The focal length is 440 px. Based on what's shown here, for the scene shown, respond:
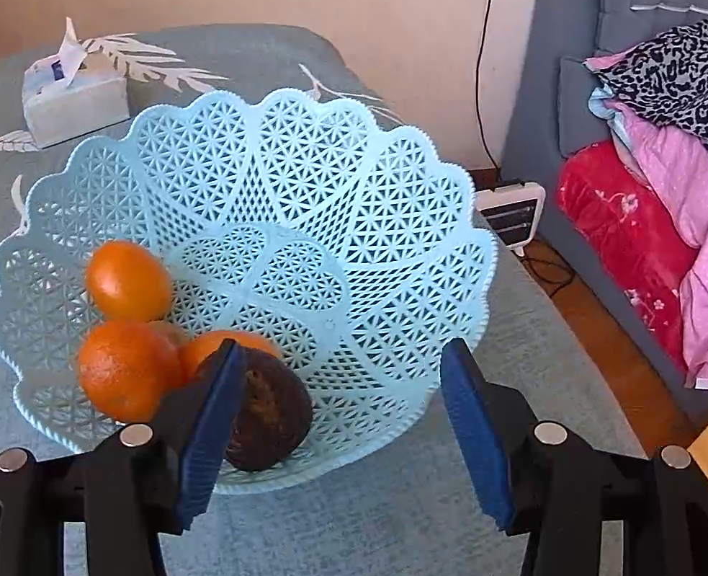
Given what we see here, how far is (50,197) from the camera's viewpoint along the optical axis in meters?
0.180

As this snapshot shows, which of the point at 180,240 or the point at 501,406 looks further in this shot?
the point at 180,240

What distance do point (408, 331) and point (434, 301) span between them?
16 millimetres

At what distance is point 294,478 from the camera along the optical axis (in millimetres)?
109

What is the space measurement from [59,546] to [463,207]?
185 mm

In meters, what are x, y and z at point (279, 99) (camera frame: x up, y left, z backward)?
(0.109, 0.043, -0.238)

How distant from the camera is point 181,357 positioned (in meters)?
0.146

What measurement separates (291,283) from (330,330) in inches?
1.29

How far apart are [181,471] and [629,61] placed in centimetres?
149.2

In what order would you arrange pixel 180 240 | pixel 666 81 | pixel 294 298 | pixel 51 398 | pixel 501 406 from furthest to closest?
pixel 666 81 → pixel 180 240 → pixel 294 298 → pixel 51 398 → pixel 501 406

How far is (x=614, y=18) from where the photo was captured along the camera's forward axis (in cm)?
103.8

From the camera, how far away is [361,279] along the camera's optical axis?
0.722ft

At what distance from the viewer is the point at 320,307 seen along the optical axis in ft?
0.689

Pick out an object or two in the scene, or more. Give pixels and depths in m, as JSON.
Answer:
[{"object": "dark fruit", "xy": [273, 411], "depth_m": 0.126}]

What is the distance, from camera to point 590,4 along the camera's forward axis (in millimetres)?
1084

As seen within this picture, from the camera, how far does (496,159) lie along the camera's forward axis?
158.7 centimetres

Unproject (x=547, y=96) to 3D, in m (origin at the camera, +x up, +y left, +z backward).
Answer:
(0.610, -0.644, -1.263)

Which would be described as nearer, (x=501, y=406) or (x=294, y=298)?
(x=501, y=406)
